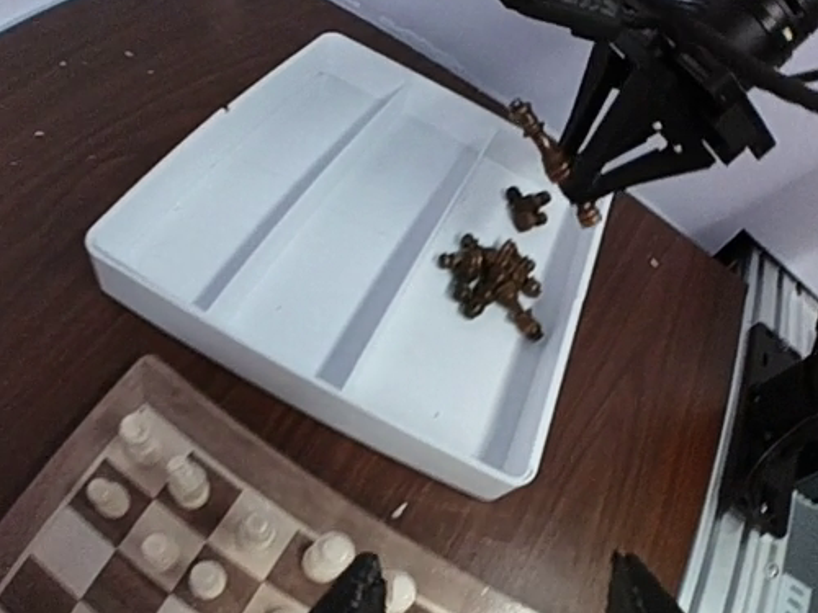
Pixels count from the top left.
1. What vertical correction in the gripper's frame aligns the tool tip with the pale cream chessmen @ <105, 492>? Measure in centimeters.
7.0 centimetres down
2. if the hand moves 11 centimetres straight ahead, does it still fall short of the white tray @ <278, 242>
yes
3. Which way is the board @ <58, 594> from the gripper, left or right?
left
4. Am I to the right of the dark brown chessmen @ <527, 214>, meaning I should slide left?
no
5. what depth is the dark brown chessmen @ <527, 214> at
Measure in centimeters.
40.8 centimetres
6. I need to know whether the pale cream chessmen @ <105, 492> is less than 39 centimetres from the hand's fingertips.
yes
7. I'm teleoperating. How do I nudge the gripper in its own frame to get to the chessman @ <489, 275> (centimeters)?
0.5 centimetres left / 5.1 centimetres down / 27.4 centimetres forward
